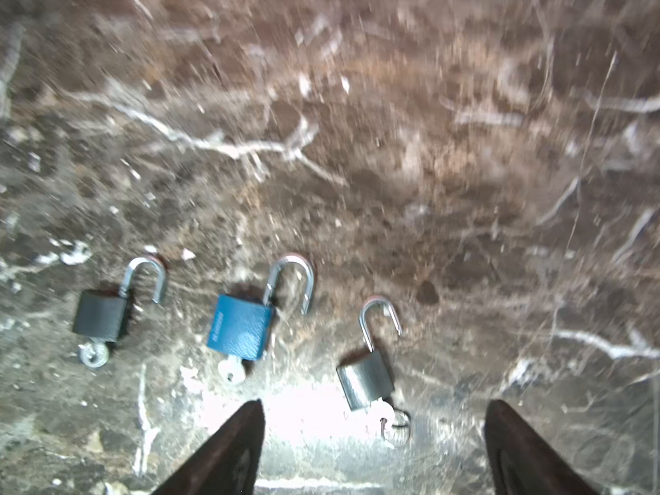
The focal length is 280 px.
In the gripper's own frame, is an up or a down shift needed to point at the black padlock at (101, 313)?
In the end effector's frame, pointing straight at the black padlock at (101, 313) requires the gripper to move down.
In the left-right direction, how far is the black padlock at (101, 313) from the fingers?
184 millimeters to the left to line up with the black padlock at (101, 313).
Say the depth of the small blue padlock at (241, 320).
Close to 184 millimeters.
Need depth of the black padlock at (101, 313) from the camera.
I'd estimate 190 millimeters.
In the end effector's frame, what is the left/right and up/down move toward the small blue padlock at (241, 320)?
To center the small blue padlock at (241, 320) on the tool axis, the gripper moves 84 millimeters to the left and 30 millimeters down.
